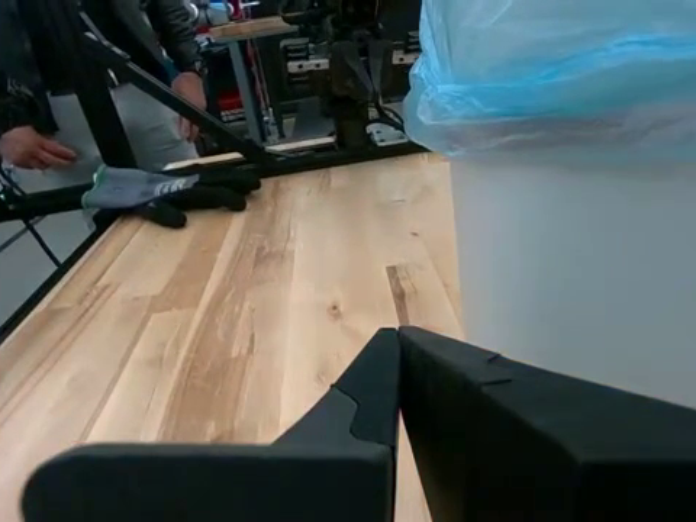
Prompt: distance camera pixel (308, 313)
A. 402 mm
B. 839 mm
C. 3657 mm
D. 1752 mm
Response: A

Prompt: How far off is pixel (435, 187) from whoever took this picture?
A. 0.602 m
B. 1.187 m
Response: A

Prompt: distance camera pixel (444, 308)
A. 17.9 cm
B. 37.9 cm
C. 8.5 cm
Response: B

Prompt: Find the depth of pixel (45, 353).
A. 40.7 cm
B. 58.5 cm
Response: A

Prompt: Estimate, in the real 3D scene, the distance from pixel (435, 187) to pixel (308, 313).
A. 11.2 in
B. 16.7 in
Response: A

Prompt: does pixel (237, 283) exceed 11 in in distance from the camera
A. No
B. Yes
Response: B

